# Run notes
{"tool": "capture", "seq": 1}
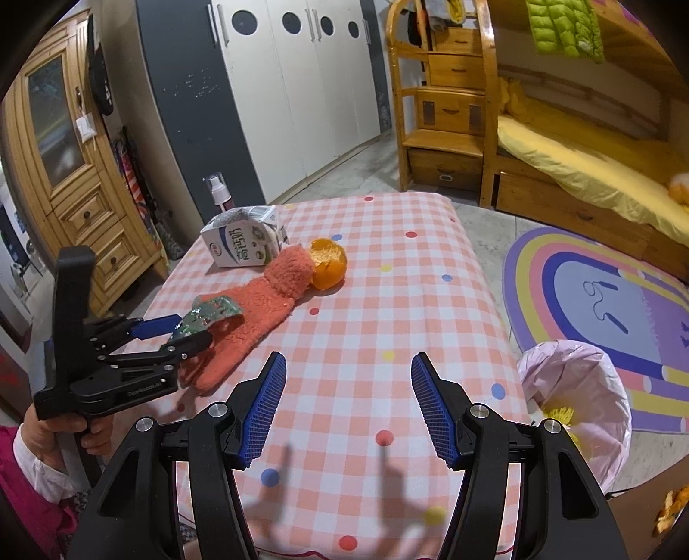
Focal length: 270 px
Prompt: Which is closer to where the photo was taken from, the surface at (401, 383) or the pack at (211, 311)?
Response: The surface at (401, 383).

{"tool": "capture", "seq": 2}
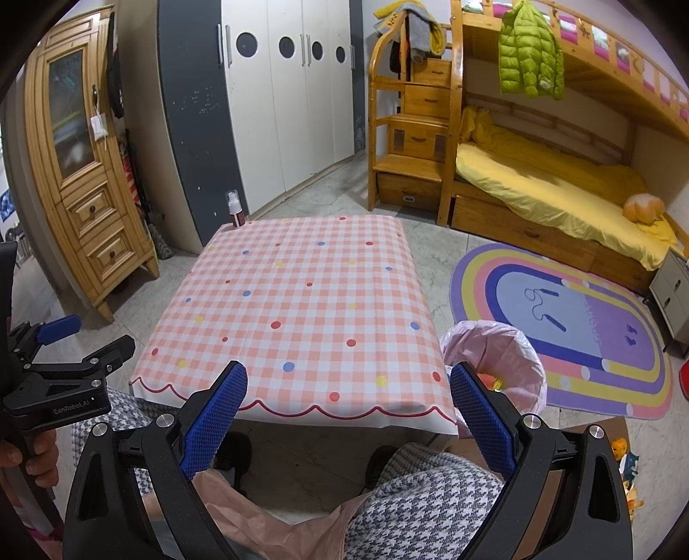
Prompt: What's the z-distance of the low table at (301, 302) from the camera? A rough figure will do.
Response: Roughly 41 cm.

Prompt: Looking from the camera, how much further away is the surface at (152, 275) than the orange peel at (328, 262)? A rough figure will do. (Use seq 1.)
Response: Roughly 92 cm.

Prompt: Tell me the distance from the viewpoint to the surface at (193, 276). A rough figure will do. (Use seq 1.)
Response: Roughly 34 cm.

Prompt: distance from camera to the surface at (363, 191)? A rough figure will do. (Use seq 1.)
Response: Roughly 140 cm.

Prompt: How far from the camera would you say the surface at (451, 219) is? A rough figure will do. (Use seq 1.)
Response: Roughly 36 cm.

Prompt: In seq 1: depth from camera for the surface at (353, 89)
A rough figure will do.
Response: Roughly 160 cm.

